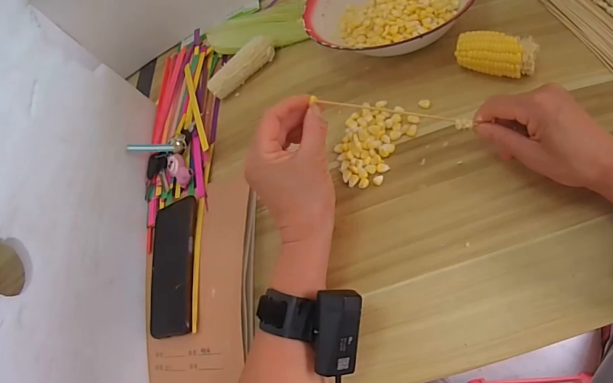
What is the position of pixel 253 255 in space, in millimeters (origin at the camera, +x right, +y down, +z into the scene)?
(-58, 67, 436)

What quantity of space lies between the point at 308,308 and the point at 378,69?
0.29m

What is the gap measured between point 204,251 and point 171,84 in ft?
1.01

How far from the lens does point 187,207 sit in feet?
1.63

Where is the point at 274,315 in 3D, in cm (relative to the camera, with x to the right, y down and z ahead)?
(-2.9, 10.1, 32.8)

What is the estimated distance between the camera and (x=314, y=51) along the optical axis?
1.757 feet

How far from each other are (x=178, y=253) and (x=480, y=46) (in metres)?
0.40

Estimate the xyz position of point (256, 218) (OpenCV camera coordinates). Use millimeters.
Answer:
(-56, 29, 457)

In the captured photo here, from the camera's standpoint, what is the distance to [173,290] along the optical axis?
1.496ft

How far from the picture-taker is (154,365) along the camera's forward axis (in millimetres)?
449

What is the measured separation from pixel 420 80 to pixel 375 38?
0.08m

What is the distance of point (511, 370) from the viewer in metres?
0.86

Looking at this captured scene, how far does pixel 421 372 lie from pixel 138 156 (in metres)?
0.47

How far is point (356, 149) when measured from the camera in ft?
1.39

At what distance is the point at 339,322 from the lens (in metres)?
0.30

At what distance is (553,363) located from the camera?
0.81m

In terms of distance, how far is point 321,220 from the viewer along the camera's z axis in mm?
340
